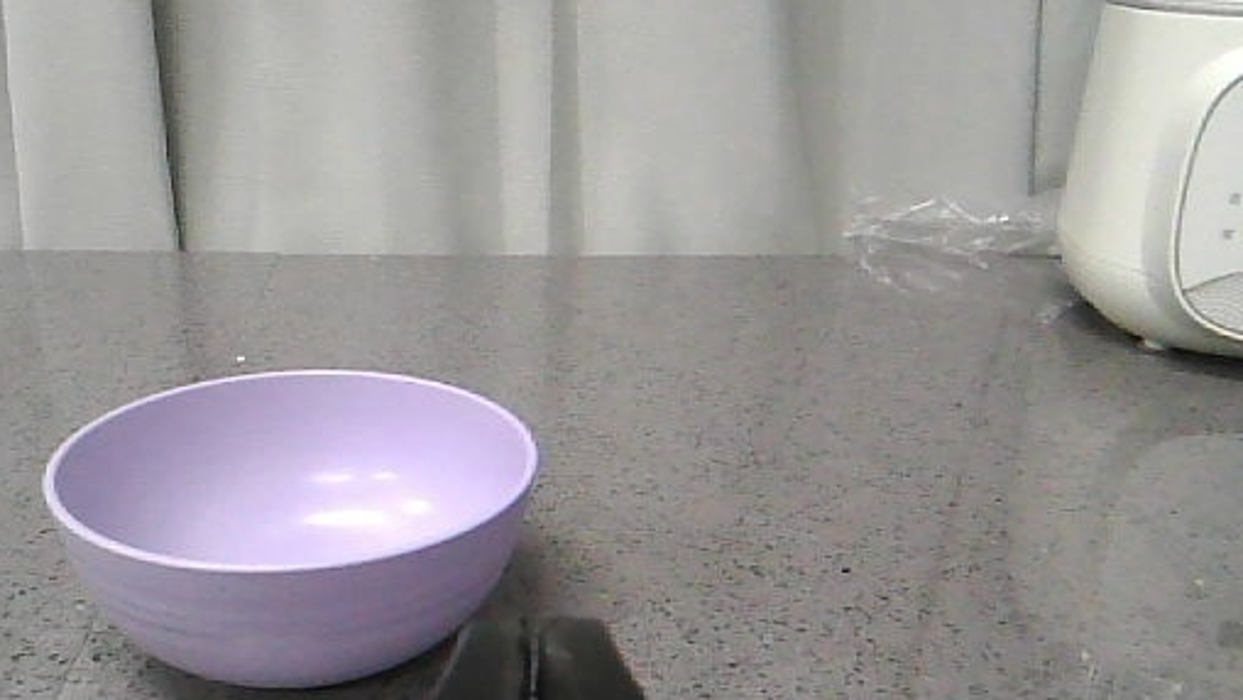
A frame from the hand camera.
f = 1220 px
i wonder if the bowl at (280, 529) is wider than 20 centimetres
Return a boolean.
False
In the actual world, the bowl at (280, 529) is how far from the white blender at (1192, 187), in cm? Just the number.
44
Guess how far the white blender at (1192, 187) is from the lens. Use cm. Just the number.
56
